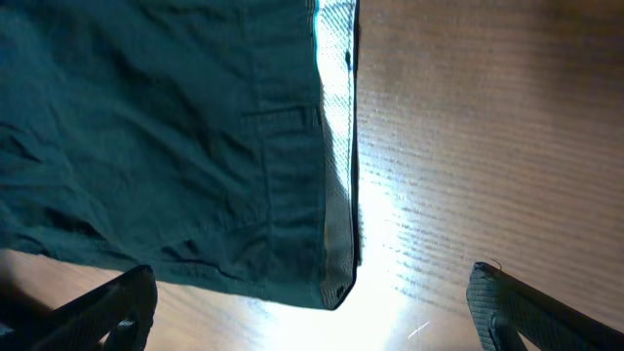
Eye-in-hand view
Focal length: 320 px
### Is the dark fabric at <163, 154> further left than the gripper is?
yep

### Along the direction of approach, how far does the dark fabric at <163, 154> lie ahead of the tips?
roughly 12.9 cm

